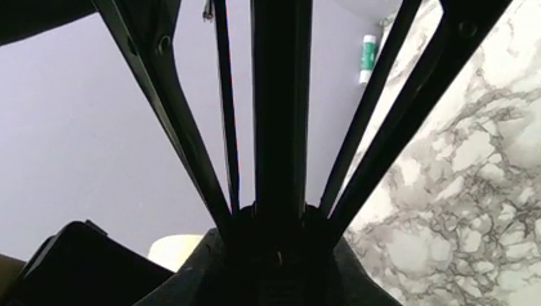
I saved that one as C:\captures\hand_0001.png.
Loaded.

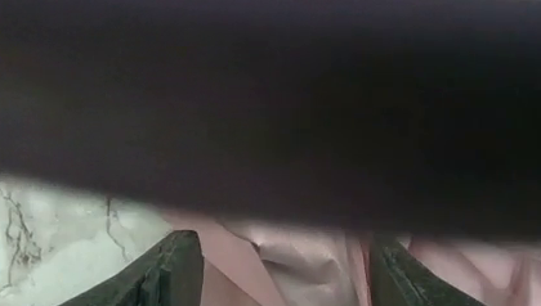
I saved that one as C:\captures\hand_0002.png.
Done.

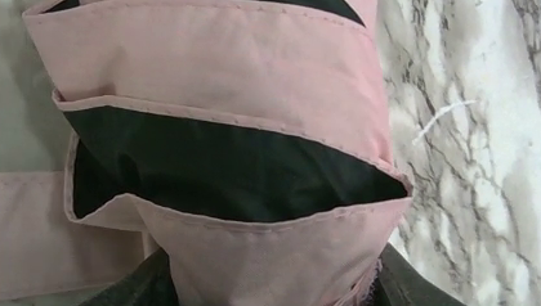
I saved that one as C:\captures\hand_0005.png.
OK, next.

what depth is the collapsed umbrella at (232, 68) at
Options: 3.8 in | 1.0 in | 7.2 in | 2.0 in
3.8 in
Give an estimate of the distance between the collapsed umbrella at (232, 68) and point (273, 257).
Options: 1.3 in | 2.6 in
1.3 in
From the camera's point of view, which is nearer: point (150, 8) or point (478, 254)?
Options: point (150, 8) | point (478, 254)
point (150, 8)
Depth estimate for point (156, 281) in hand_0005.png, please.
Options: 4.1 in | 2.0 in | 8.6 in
4.1 in
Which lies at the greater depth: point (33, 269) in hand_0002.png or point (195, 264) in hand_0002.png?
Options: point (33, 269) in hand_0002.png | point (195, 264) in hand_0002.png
point (33, 269) in hand_0002.png
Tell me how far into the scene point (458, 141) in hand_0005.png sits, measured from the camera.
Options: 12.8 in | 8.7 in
8.7 in
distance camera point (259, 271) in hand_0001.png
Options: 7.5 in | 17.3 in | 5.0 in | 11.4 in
5.0 in
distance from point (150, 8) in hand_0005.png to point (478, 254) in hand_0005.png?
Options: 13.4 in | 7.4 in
7.4 in
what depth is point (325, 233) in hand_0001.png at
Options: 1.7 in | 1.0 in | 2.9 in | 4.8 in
4.8 in
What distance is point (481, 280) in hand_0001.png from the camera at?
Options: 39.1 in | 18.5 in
18.5 in
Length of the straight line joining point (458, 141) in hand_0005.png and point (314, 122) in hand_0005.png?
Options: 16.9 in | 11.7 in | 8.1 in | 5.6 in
5.6 in
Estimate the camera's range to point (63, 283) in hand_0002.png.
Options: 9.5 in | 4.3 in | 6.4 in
9.5 in
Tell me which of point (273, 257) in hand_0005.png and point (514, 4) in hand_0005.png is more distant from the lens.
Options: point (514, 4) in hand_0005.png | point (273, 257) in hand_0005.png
point (514, 4) in hand_0005.png
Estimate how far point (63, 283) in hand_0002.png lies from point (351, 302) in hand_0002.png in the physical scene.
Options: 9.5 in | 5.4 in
5.4 in
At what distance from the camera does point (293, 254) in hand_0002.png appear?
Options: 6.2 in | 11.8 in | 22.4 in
6.2 in
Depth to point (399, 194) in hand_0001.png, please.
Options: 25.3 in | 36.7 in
25.3 in
